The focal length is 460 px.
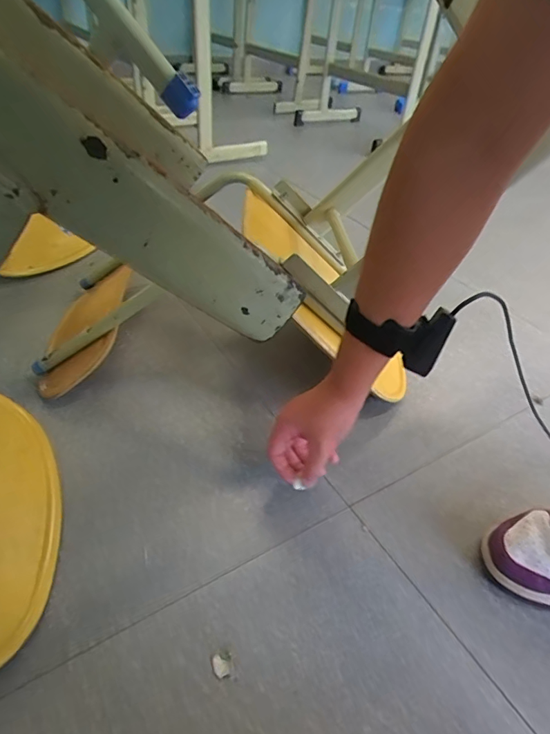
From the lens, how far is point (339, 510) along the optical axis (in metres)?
0.561

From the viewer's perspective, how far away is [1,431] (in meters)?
0.567

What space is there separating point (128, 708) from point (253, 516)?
0.711ft

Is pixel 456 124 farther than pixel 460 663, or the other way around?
pixel 460 663

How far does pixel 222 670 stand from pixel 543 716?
293 millimetres

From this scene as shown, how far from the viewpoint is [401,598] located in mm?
484

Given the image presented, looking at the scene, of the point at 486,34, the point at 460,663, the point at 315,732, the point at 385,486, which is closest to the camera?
the point at 486,34

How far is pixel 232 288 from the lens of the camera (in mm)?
252

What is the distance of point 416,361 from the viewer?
0.481 meters

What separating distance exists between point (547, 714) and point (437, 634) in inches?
4.18

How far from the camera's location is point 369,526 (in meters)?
0.546

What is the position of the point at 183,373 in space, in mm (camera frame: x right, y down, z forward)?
(-151, 11, 752)

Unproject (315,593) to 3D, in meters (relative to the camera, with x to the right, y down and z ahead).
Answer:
(0.043, 0.238, 0.480)

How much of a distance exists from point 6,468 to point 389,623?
1.509ft

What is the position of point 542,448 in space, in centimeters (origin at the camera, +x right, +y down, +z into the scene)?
(39.2, 12.0, 66.9)

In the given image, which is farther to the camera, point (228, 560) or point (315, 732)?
point (228, 560)

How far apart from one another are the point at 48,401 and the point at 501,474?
64.6 centimetres

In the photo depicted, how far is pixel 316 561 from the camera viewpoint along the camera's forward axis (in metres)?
0.508

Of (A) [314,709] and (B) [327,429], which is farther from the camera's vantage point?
(B) [327,429]

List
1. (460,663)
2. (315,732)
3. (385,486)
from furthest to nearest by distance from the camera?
(385,486), (460,663), (315,732)

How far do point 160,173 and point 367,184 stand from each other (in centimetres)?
63.7

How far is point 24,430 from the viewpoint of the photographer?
1.945 ft

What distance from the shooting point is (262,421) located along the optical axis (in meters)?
0.668
